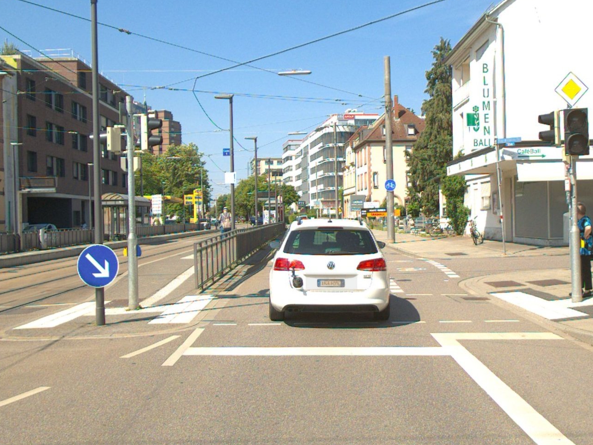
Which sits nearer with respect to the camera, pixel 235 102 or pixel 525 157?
pixel 235 102

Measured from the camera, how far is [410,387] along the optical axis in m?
6.68

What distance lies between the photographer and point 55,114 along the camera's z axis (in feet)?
228

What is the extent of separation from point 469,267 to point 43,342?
42.8 ft

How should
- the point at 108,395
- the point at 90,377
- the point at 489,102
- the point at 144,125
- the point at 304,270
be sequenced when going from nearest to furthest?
the point at 108,395, the point at 90,377, the point at 304,270, the point at 144,125, the point at 489,102

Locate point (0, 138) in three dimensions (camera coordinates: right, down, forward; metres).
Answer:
(-22.49, -6.05, 57.34)

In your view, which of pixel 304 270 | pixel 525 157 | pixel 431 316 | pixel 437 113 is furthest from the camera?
pixel 437 113

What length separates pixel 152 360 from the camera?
26.6ft

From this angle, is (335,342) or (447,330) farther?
(447,330)

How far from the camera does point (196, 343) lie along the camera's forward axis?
8.92 metres

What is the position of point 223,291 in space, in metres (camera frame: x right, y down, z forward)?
(-1.46, 1.33, 15.08)

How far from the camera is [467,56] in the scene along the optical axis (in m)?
39.9

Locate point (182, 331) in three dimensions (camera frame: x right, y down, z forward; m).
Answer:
(-1.53, 1.40, 10.09)

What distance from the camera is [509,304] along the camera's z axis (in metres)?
12.3

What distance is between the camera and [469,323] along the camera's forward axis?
1045 centimetres

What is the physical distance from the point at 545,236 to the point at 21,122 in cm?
4711

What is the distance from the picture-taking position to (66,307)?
1376 cm

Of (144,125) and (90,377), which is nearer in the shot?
(90,377)

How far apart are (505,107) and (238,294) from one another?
23368mm

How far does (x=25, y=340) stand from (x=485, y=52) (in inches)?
1145

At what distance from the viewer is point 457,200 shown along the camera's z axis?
4221cm

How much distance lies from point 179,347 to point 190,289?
6729mm

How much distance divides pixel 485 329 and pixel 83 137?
2918 inches
